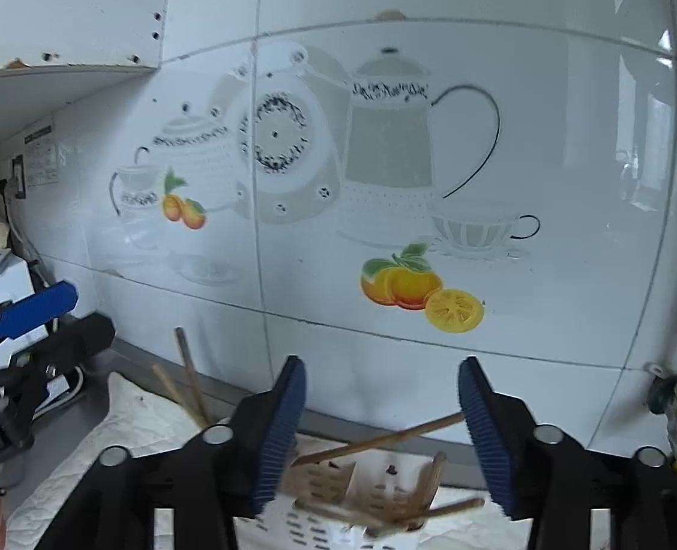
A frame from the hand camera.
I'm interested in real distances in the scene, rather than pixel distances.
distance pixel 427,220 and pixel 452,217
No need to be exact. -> 0.02 metres
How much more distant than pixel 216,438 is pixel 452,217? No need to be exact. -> 0.17 metres, approximately.
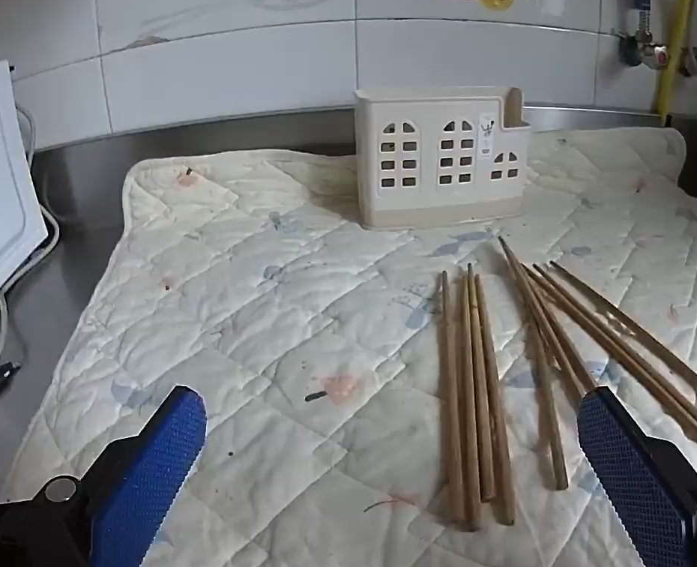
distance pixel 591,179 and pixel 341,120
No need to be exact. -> 0.35 metres
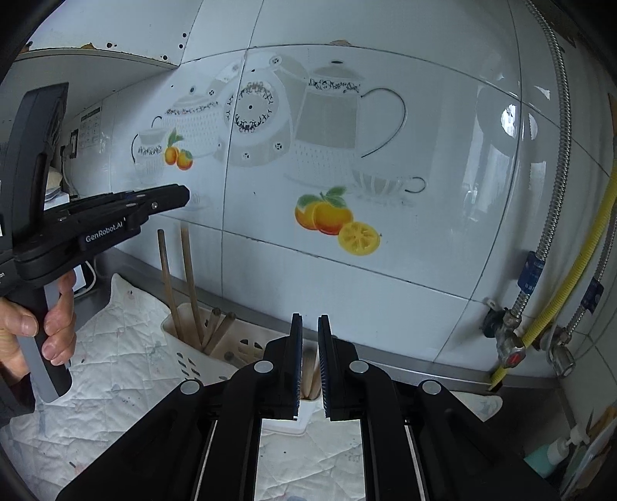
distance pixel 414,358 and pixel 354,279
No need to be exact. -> 0.15 metres
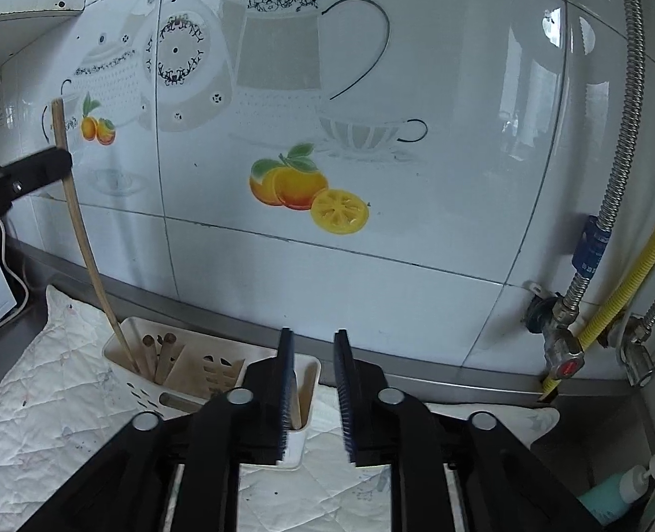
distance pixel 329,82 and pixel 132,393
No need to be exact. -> 0.32 metres
